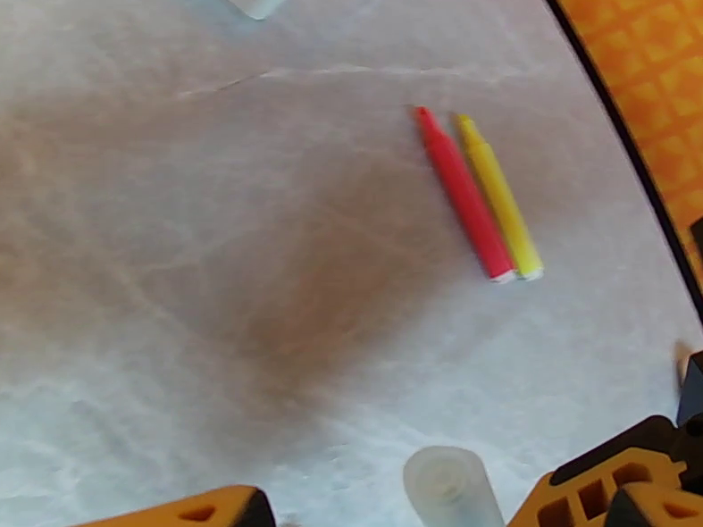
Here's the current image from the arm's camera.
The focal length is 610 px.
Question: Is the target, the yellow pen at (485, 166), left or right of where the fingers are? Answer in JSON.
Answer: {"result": "right"}

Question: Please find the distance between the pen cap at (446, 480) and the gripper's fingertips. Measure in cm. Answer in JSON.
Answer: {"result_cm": 1.5}

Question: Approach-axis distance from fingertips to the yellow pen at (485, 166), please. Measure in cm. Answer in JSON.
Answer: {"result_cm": 30.7}

